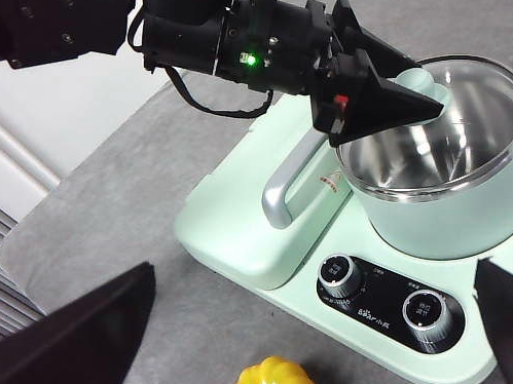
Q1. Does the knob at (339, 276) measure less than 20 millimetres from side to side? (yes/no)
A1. no

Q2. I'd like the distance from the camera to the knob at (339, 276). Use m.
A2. 0.394

